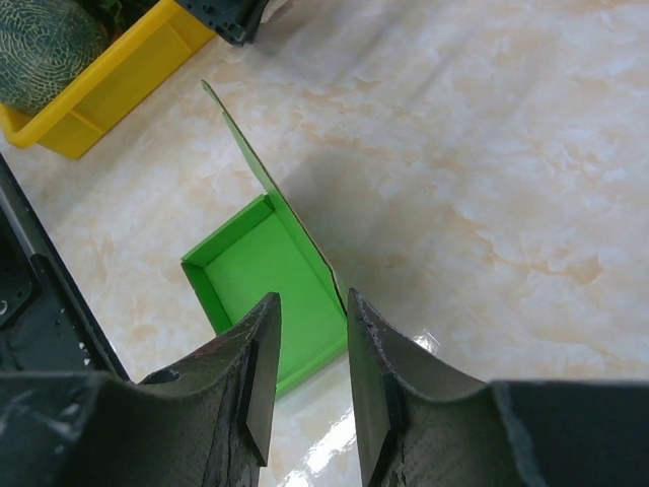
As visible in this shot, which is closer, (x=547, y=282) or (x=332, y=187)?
(x=547, y=282)

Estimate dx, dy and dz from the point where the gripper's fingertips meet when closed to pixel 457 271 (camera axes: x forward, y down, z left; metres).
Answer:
(0.109, -0.004, -0.090)

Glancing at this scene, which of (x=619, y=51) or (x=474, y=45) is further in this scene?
(x=474, y=45)

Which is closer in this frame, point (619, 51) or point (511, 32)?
point (619, 51)

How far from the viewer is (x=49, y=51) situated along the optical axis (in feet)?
1.127

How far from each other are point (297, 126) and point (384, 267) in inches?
5.81

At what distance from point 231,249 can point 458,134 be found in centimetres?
19.3

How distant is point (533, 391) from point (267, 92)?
0.369m

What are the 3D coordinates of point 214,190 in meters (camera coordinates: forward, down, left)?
(0.346, -0.049, 0.096)

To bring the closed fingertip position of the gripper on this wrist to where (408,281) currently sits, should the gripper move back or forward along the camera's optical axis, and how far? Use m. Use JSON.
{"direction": "forward", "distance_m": 0.117}

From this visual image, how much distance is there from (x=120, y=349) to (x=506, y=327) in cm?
29.3

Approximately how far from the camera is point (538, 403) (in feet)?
0.108

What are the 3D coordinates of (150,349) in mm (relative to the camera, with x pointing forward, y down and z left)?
(315, 82, 139)

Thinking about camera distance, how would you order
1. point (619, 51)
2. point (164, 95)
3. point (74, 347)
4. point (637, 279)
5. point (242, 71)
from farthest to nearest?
point (164, 95), point (242, 71), point (74, 347), point (619, 51), point (637, 279)

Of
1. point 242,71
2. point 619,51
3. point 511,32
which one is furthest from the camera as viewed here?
point 242,71

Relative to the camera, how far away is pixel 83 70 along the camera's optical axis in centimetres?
36.5

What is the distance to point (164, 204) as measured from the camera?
0.359 meters

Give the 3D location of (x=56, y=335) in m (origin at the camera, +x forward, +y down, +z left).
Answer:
(0.349, 0.079, 0.238)

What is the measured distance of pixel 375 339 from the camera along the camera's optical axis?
98mm

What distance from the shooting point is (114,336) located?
331 millimetres

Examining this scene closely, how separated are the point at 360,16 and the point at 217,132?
16.6cm

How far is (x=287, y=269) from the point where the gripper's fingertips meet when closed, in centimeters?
14.9

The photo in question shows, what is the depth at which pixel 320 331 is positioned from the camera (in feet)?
0.895

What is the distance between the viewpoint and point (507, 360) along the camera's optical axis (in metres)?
0.232

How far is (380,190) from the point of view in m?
0.294

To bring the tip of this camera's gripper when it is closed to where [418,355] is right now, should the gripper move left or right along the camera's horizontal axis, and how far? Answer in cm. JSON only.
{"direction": "right", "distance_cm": 2.5}

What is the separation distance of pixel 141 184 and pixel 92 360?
16.3 cm
